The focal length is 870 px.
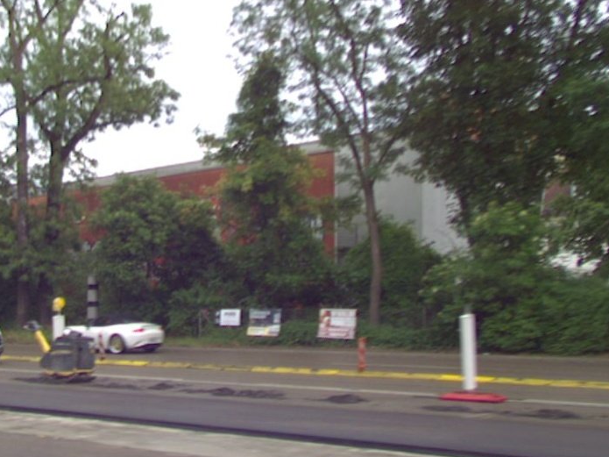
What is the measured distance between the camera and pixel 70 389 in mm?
14943

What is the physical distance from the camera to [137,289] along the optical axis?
108ft

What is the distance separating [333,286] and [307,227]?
3234 millimetres

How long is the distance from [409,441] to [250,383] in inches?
282

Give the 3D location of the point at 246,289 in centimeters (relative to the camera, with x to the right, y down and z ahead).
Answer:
(-207, 206, 3079)

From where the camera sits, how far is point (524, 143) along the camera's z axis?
29.8 meters

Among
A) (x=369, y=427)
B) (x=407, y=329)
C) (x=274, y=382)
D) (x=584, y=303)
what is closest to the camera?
(x=369, y=427)

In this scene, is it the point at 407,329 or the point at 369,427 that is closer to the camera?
the point at 369,427

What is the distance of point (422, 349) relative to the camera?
82.6 ft

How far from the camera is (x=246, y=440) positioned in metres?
9.78

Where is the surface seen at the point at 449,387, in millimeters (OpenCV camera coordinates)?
(2451, 2722, 15987)

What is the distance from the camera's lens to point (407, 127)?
27408 mm

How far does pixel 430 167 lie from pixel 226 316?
8386mm

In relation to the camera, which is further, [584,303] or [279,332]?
[279,332]

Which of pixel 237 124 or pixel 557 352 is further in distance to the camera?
pixel 237 124

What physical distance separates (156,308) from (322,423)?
2102 centimetres

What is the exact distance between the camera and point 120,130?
39.8m

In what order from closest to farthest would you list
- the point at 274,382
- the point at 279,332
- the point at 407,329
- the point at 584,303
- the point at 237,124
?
the point at 274,382 → the point at 584,303 → the point at 407,329 → the point at 279,332 → the point at 237,124

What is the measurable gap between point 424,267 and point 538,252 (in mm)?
6081

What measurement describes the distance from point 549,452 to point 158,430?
4471mm

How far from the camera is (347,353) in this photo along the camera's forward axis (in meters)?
24.8

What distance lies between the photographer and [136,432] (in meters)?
10.5

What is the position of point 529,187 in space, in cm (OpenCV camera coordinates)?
(596, -104, 2580)
